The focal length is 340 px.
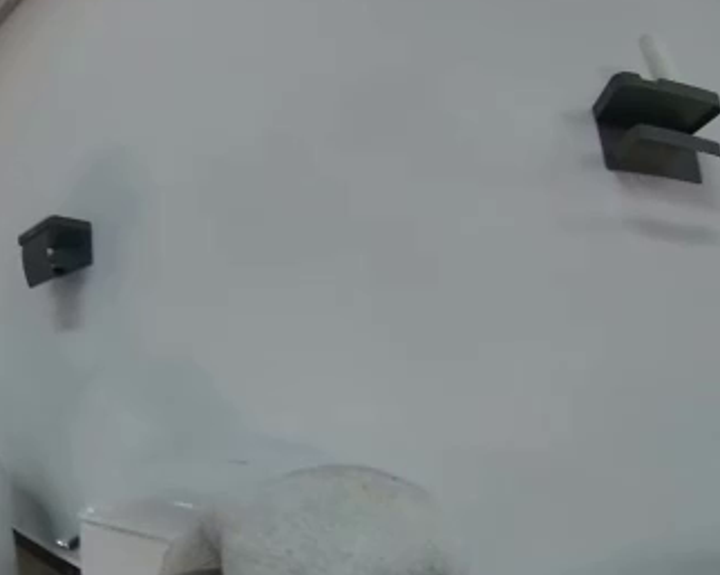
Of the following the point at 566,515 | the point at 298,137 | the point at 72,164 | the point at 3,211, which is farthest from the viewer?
the point at 3,211

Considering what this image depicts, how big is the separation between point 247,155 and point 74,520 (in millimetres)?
1149

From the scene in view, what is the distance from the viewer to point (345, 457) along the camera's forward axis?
1.680 feet

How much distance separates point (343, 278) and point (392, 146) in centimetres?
22.6

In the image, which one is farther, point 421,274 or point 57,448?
point 57,448

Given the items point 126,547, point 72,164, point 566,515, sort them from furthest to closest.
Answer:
point 72,164 → point 566,515 → point 126,547

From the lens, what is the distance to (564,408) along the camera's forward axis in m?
0.470

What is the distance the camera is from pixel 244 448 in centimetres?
54.7

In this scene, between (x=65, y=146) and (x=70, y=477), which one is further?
(x=65, y=146)

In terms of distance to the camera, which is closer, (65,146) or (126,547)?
(126,547)

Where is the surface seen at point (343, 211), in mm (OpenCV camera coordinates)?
(-25, -122, 569)

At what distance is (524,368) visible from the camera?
48.9 centimetres

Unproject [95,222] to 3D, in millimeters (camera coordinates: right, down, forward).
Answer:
(-621, -203, 691)

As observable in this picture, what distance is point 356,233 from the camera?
55.9cm

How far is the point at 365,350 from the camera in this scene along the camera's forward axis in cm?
53.2

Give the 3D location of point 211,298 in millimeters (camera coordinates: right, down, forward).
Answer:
(-272, 11, 597)

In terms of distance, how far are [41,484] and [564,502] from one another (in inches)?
57.14

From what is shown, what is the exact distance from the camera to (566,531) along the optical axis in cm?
43.3

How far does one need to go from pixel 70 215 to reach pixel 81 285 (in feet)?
0.671

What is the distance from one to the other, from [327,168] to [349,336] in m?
0.280

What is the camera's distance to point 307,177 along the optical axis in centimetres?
58.7

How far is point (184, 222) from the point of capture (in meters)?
0.628

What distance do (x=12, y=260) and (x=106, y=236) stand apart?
20.70 inches
